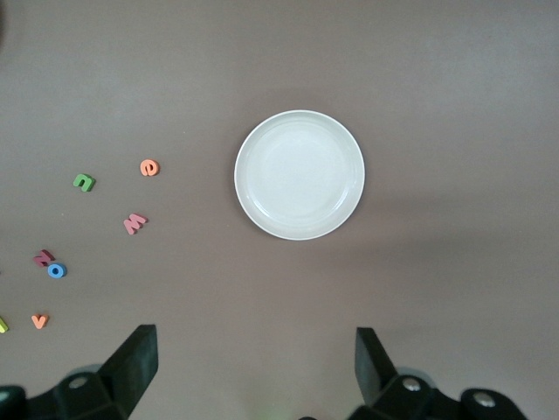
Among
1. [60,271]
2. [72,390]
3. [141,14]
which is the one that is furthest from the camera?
[60,271]

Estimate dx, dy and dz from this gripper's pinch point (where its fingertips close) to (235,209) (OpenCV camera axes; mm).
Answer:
(-64, -63, 384)

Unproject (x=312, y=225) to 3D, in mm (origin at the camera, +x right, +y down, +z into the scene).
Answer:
(49, 22, 545)

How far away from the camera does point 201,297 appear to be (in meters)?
0.580

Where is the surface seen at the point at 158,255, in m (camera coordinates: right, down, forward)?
(-0.205, 0.073, 0.561)

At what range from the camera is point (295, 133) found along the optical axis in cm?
51.8

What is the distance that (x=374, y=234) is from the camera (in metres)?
0.562

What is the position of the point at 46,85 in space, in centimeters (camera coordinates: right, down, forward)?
(-35.0, -18.8, 49.9)

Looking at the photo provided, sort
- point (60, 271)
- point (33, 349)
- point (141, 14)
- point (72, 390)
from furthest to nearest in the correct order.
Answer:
1. point (33, 349)
2. point (60, 271)
3. point (141, 14)
4. point (72, 390)

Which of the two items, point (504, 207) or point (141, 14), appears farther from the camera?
point (504, 207)

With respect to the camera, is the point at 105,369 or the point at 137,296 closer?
the point at 105,369

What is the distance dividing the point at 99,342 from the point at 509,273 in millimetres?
730

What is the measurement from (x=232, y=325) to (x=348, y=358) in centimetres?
21.8

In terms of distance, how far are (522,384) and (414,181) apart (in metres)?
0.450

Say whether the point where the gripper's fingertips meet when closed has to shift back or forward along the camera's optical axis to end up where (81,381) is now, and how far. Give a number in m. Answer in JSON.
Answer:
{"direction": "back", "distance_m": 0.058}

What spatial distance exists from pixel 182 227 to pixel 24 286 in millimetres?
293

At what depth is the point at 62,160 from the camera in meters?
0.523

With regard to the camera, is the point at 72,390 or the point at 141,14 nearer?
the point at 72,390

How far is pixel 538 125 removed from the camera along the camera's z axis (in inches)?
20.86

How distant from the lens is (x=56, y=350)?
59.5 cm

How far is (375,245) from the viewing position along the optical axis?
0.566 m

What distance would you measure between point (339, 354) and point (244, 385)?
185mm

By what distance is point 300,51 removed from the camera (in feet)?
1.633

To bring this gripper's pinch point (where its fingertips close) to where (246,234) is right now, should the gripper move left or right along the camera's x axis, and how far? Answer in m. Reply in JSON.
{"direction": "left", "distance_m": 0.047}

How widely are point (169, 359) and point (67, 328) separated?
183mm

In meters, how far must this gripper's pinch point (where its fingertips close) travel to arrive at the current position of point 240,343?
0.475

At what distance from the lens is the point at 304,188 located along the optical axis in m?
0.539
